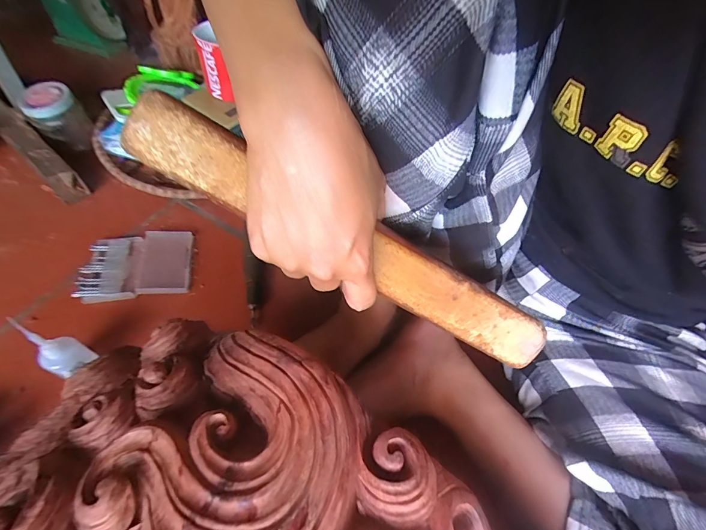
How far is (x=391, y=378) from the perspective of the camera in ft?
1.297

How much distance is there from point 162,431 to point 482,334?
0.211 meters

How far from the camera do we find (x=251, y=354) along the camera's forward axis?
22.9 cm

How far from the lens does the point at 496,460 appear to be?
35.5 cm

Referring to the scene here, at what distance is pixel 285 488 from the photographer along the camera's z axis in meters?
0.180

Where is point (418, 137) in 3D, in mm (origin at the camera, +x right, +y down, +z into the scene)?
(35, -68, 195)

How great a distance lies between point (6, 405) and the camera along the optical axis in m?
0.386

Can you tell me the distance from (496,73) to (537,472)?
336 mm

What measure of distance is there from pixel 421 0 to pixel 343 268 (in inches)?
4.98

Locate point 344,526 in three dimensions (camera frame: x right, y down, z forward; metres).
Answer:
(-0.004, 0.136, 0.191)

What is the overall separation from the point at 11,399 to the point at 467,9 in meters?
0.536

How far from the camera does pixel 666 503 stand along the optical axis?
0.269 m

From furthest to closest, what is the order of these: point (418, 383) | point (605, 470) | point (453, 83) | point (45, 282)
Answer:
point (45, 282) → point (418, 383) → point (605, 470) → point (453, 83)

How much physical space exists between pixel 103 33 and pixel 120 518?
0.897m

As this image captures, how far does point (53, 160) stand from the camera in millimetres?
519

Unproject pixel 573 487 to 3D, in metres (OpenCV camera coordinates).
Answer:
(0.191, 0.193, 0.319)

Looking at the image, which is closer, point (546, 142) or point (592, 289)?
point (546, 142)

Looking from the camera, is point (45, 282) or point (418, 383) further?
point (45, 282)

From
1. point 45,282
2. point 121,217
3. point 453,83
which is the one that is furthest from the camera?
point 121,217

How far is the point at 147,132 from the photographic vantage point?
7.60 inches

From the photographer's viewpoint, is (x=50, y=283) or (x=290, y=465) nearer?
(x=290, y=465)

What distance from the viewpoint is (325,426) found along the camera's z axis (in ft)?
0.666

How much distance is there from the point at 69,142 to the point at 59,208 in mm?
114
